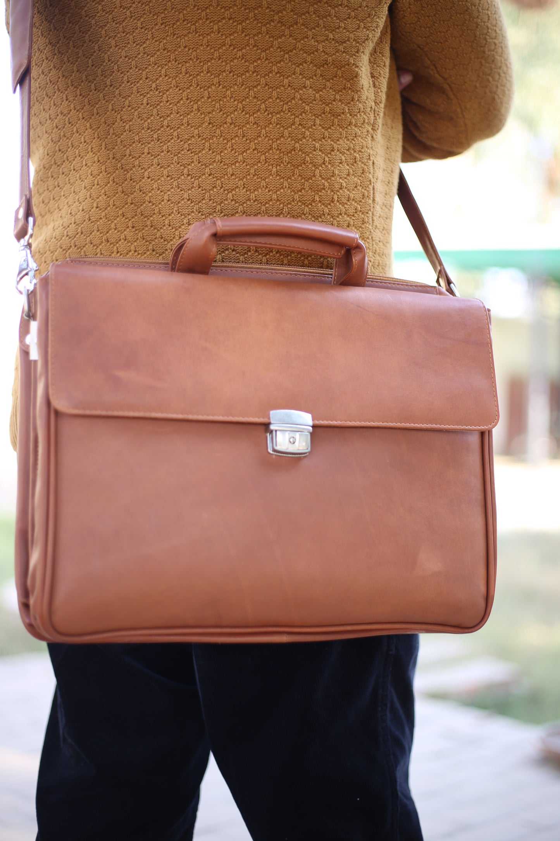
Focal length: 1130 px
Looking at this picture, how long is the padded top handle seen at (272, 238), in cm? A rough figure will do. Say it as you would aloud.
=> Sixteen centimetres.
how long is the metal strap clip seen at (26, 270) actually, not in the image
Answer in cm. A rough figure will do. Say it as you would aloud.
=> Nine centimetres.
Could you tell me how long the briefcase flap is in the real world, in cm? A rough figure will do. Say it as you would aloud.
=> Thirty-nine centimetres.
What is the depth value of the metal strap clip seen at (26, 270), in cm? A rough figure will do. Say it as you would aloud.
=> Ninety-eight centimetres.
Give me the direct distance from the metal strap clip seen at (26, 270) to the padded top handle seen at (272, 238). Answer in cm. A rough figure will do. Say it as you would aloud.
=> Twenty-two centimetres.
